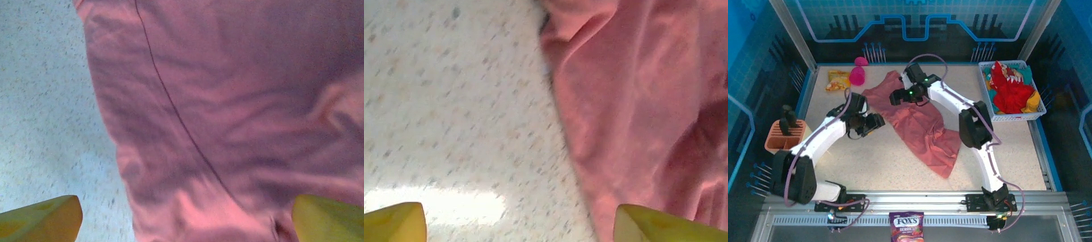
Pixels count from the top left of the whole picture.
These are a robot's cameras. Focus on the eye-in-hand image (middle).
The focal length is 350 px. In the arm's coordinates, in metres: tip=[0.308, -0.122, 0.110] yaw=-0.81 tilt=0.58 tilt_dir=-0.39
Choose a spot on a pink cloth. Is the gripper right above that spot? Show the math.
Pink cloth: pixel (657, 42)
Going straight down, the gripper lands at: (421, 122)
Gap right in the image ≈ 0.155 m
Gap up in the image ≈ 0.034 m
Image right, in the arm's axes = (cos(yaw), sin(yaw)) = (cos(-0.81), sin(-0.81)) = (0.689, -0.724)
Image up, in the arm's axes = (-sin(yaw), cos(yaw)) = (0.724, 0.689)
Move = gap right × image right + gap up × image up = 0.155 × (0.689, -0.724) + 0.034 × (0.724, 0.689) = (0.131, -0.089) m
Goal = tip + move = (0.308, -0.122) + (0.131, -0.089) = (0.439, -0.211) m
Distance to move = √(0.131² + (-0.089)²) = 0.158 m
Lined up (within 0.02 m)? 0.158 ≥ 0.02, so no
